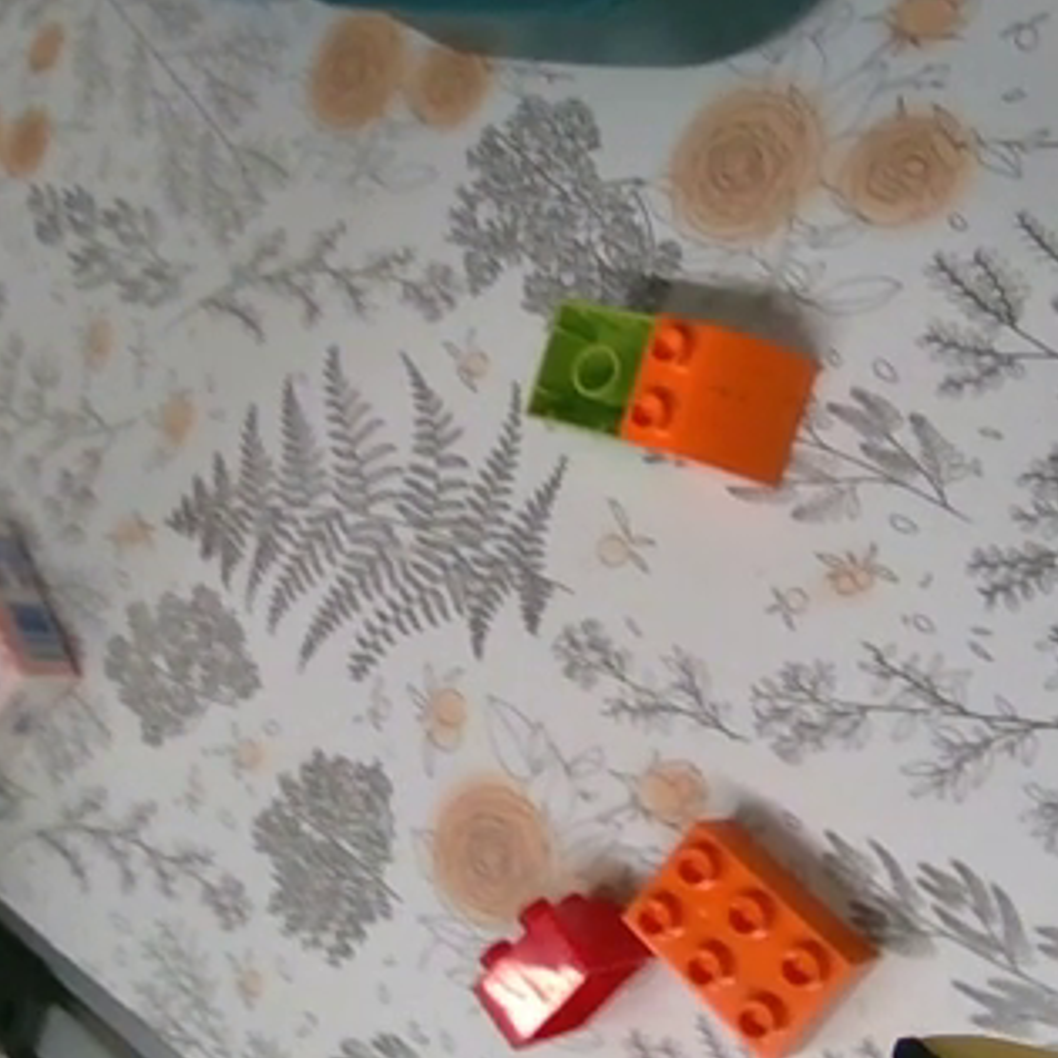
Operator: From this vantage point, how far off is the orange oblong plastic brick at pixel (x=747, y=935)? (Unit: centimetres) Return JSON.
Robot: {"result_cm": 29.2}
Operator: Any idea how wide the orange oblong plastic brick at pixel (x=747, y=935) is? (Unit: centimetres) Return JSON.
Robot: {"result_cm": 4.6}
